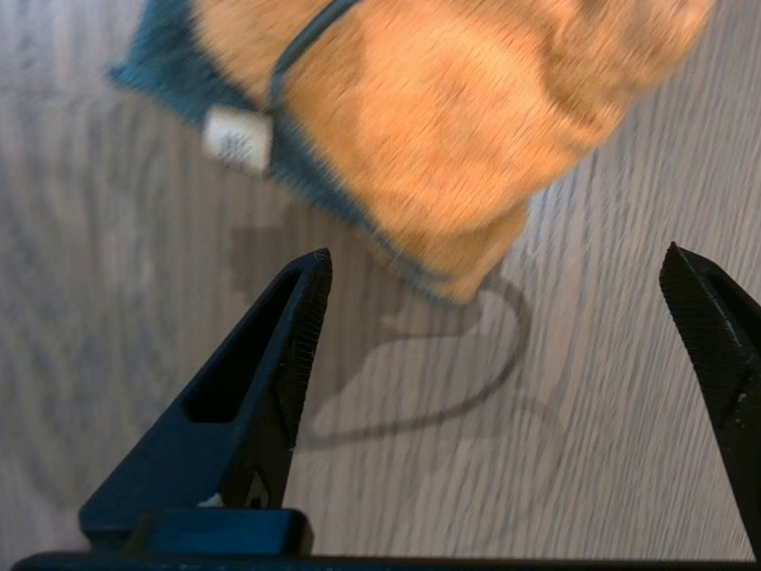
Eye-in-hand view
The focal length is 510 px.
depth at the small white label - 187 mm
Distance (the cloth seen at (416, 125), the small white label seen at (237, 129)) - 71 mm
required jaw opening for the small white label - 24 mm
